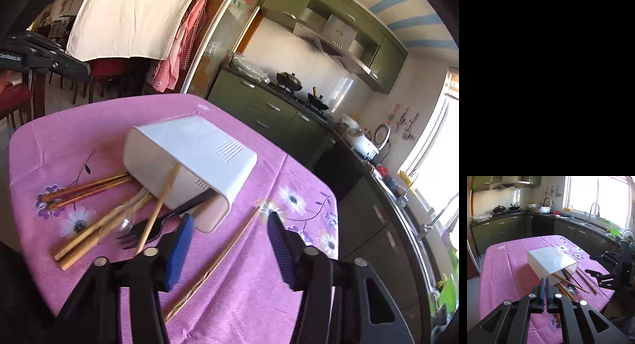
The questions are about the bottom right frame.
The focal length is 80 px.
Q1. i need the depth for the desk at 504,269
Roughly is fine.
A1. Close to 29 centimeters.

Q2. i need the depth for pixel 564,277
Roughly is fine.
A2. Close to 30 centimeters.

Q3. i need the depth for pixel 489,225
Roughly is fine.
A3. Close to 112 centimeters.

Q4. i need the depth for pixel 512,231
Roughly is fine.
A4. Close to 159 centimeters.

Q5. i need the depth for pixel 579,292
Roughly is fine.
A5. Close to 25 centimeters.

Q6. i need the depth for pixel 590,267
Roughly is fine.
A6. Close to 37 centimeters.

